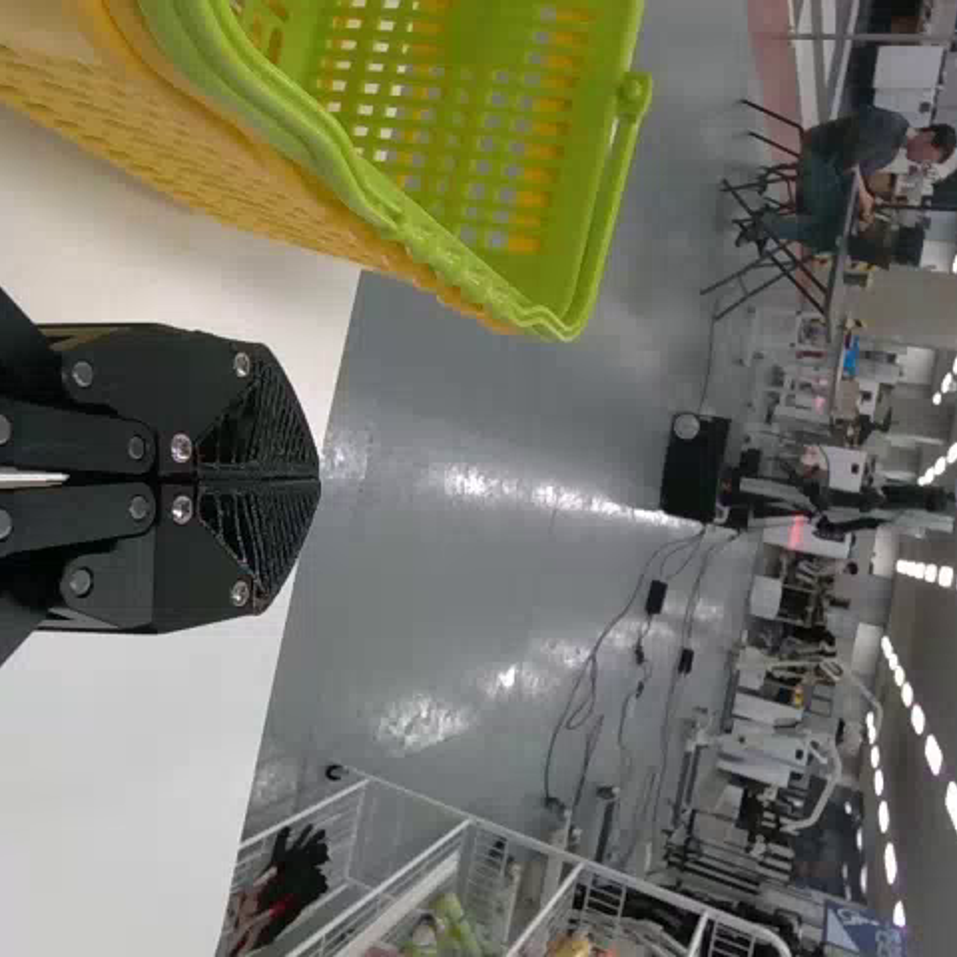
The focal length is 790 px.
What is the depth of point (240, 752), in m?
0.540
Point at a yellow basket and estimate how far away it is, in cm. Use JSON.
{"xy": [56, 60], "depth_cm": 22.9}
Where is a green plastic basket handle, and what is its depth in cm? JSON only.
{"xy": [637, 84], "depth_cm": 39.3}
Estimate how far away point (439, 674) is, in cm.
235.9
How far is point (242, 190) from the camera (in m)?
0.323
